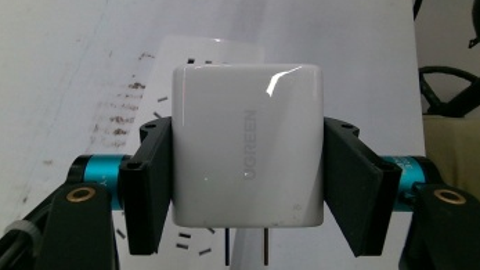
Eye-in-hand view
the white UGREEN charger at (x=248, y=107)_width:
4.1 centimeters
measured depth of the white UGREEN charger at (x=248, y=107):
8.2 centimeters
